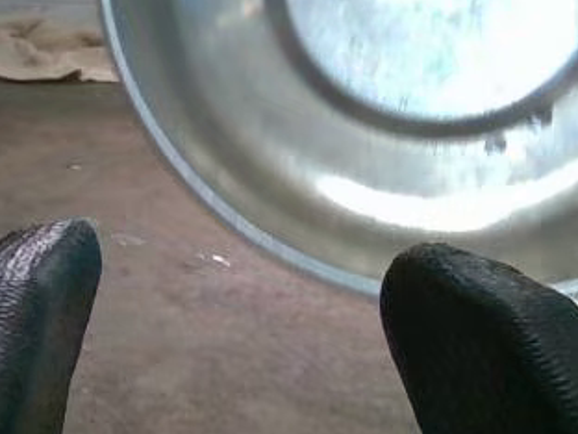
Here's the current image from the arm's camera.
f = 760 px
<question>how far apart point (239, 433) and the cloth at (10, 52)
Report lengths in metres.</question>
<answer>0.476 metres</answer>
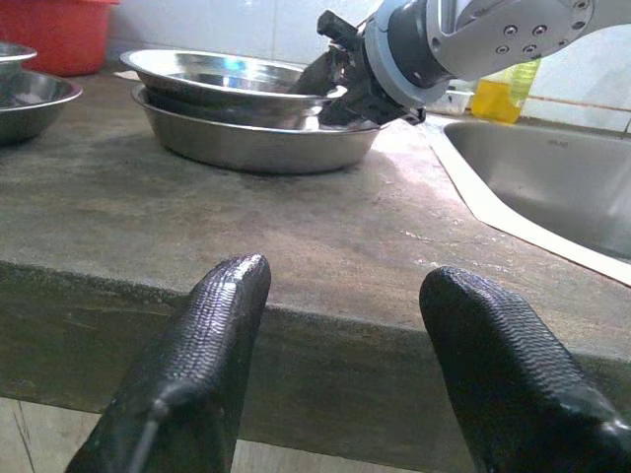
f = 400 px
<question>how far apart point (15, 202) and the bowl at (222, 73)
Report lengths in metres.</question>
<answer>0.204 metres</answer>
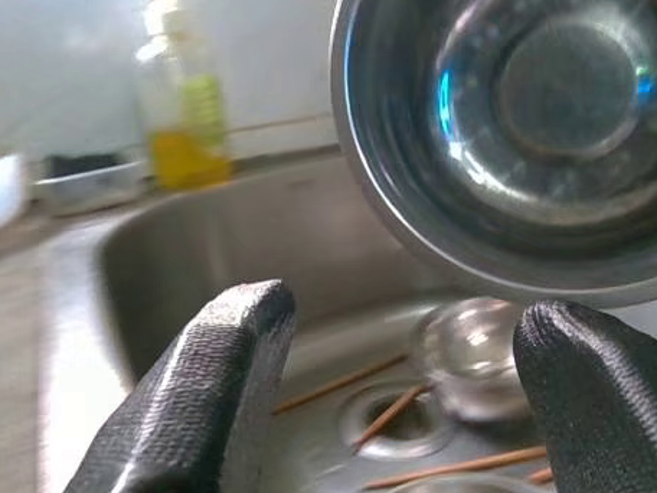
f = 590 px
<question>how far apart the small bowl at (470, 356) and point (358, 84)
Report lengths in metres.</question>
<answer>0.387 metres</answer>
